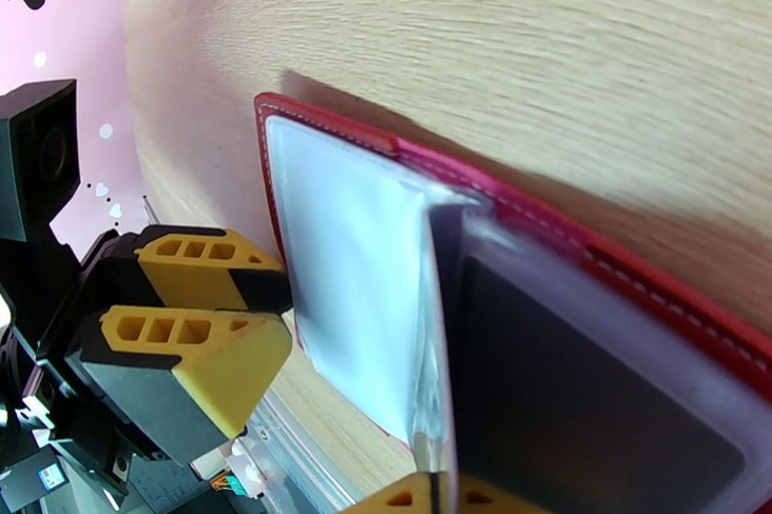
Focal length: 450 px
### Is the target, the red card holder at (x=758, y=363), left or right of where the fingers are?
right

### From the end effector's own viewpoint, up or down to point at the red card holder?
up

